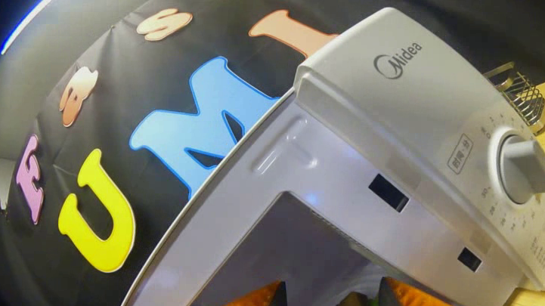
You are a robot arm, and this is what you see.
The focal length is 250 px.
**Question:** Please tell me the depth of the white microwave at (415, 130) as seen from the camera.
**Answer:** 83 millimeters

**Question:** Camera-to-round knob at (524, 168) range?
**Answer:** 71 millimeters

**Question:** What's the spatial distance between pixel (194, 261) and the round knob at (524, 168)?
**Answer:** 165 millimeters

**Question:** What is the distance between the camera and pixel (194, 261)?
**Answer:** 99 millimeters

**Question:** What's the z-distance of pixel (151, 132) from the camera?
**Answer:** 590 millimeters

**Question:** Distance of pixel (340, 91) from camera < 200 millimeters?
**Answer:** yes

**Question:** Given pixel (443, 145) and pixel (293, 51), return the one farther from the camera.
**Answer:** pixel (293, 51)

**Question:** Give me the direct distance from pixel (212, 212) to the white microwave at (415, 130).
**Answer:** 92 millimeters

